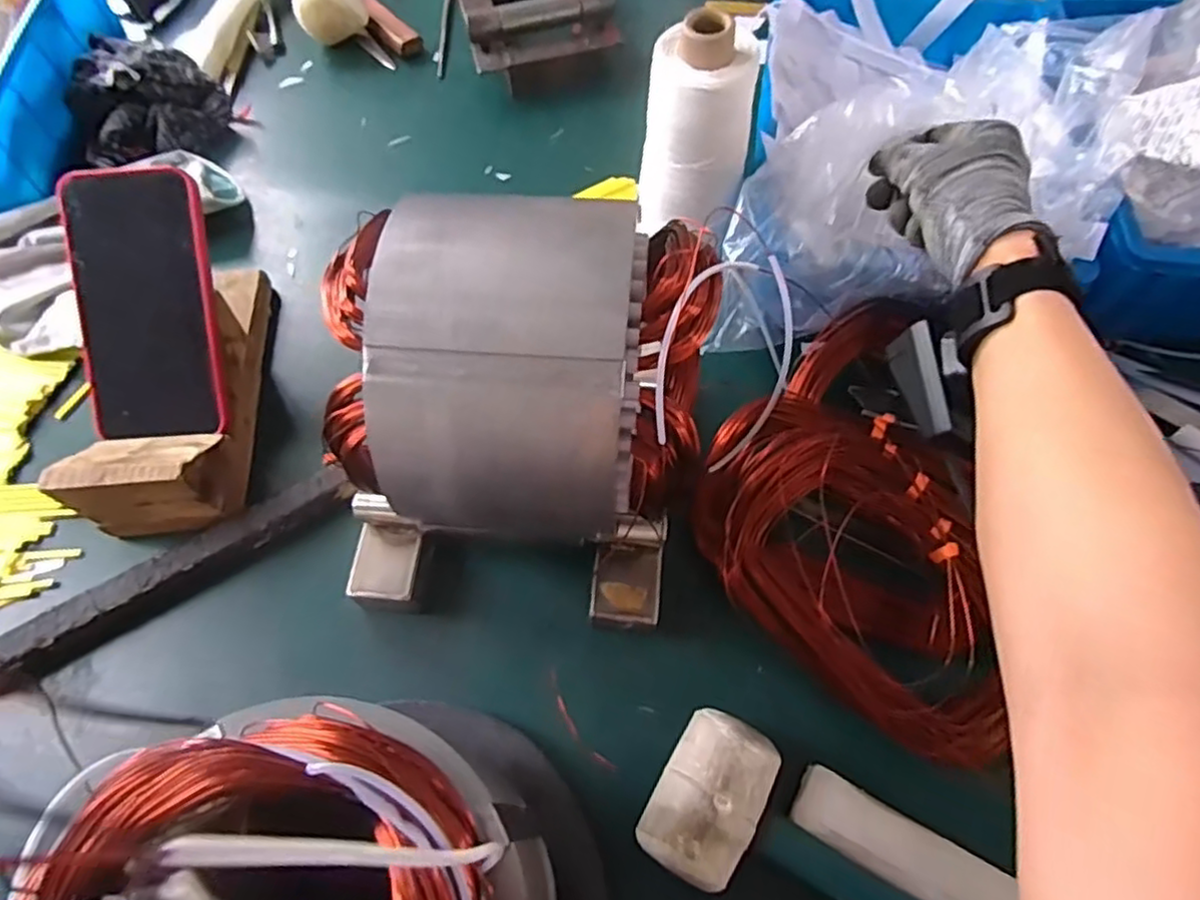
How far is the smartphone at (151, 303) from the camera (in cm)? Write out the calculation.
Edge pixels: (124, 167), (162, 436)
Actual size across the view ≈ 16.9 cm
Size in the image = √((162 − 124)² + (436 − 167)²) = 272 px
Focal length ≈ 670 px
Depth = focal length × actual size ÷ size in the image = 670 × 16.9 ÷ 272 = 41.6 cm
